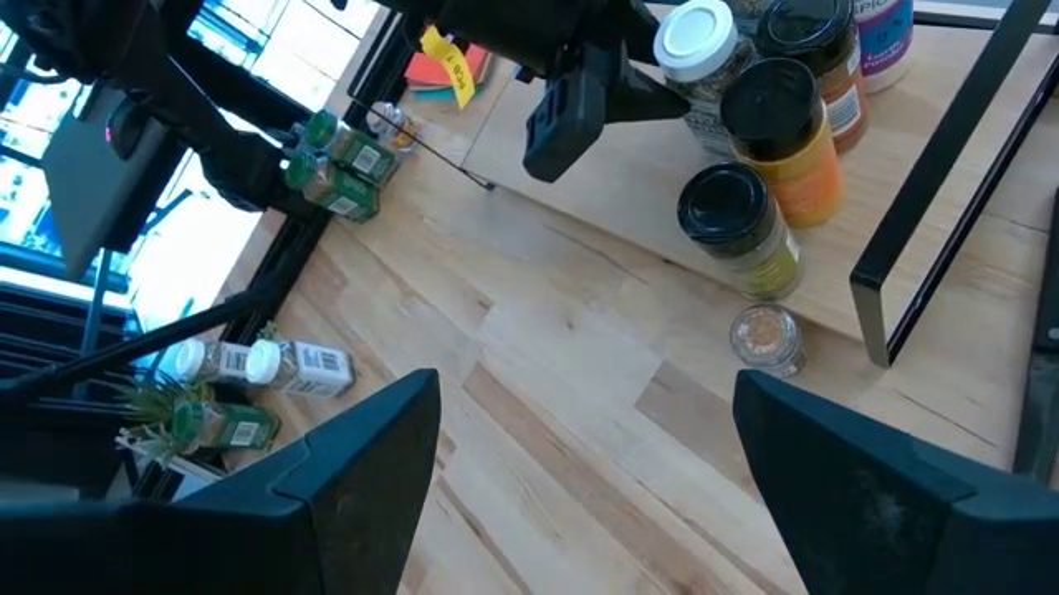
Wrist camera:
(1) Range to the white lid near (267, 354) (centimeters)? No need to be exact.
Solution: 54 cm
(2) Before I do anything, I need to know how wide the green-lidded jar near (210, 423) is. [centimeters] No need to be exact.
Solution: 5 cm
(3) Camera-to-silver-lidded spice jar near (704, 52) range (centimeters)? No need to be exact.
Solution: 29 cm
